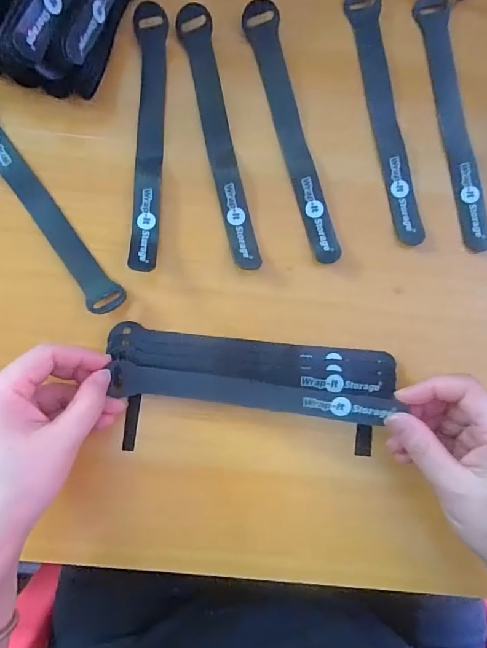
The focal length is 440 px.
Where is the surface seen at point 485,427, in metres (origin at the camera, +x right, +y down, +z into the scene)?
(0.140, 0.060, 0.261)

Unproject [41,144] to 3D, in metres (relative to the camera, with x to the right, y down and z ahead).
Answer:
(-0.152, -0.136, 0.327)

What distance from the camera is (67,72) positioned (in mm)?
296

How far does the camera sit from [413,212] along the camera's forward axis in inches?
13.10

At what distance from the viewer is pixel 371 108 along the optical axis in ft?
1.131

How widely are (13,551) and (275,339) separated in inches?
7.79

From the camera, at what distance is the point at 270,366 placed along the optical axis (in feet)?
1.019

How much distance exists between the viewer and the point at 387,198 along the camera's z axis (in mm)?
335

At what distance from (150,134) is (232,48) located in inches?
3.66

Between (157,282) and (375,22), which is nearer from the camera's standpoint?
(157,282)

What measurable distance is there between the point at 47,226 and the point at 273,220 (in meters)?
0.163

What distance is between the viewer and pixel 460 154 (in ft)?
1.122

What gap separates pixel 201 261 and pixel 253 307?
1.96 inches

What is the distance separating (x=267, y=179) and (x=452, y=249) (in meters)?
0.149

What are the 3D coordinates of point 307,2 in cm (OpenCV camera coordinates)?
(5.1, -25.6, 34.7)

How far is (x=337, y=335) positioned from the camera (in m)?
0.317

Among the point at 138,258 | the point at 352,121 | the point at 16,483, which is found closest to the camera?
the point at 16,483

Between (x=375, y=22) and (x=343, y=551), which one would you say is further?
(x=375, y=22)

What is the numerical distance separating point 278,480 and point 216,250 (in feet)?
0.567

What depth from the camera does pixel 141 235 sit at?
311mm

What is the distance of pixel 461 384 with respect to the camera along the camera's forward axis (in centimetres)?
26.7

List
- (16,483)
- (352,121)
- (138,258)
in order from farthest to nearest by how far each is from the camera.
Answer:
1. (352,121)
2. (138,258)
3. (16,483)
